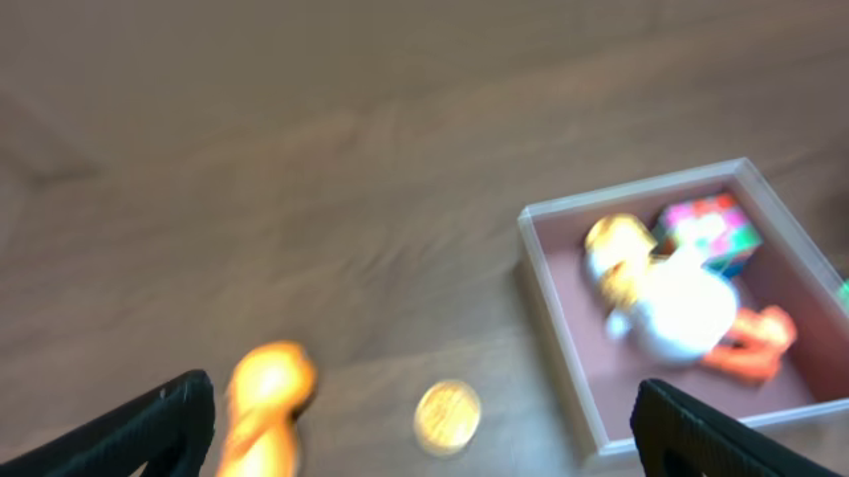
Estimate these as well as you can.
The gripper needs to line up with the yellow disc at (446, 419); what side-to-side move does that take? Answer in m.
right by 0.017m
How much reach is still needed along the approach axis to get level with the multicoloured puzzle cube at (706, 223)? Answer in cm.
27.0cm
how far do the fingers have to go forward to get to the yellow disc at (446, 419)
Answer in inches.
7.2in
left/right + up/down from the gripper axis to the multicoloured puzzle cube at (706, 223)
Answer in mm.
right by 243mm, down by 78mm
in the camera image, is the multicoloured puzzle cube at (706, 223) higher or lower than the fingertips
higher
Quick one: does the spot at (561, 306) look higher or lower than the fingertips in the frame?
higher
